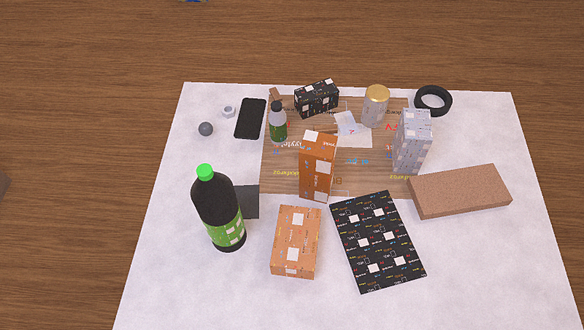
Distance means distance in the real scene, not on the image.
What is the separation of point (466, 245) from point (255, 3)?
2.28 metres

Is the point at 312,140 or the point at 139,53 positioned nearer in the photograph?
the point at 312,140

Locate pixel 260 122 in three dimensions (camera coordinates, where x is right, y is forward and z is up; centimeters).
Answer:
(-9.4, 119.5, 12.6)

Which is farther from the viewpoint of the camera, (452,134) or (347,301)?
(452,134)

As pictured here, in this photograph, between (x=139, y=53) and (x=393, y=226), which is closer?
(x=393, y=226)

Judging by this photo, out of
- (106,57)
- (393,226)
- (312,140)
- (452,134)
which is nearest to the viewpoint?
(312,140)

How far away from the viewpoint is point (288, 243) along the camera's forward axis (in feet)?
3.04

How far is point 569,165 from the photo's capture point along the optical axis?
198.9 centimetres

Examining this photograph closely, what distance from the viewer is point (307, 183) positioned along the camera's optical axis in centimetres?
99.2

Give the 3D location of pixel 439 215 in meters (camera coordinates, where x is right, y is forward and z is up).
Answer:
(0.367, 1.013, -0.126)

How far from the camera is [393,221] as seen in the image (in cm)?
101.2

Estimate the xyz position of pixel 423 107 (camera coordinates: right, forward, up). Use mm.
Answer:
(385, 1193, 170)

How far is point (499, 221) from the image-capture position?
101.8cm

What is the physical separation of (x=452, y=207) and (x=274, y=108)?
1.676ft

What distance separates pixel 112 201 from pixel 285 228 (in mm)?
1295

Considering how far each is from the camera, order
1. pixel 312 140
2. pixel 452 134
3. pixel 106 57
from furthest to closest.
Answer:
pixel 106 57 → pixel 452 134 → pixel 312 140

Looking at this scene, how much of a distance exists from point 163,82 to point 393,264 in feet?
6.09

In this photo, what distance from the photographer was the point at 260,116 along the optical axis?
1.21 meters

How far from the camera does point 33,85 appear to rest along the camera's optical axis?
7.750 feet

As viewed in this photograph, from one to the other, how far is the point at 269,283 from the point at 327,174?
0.29 meters

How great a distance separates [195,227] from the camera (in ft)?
3.36

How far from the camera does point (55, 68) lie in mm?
2439

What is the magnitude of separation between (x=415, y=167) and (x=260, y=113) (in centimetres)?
47.3
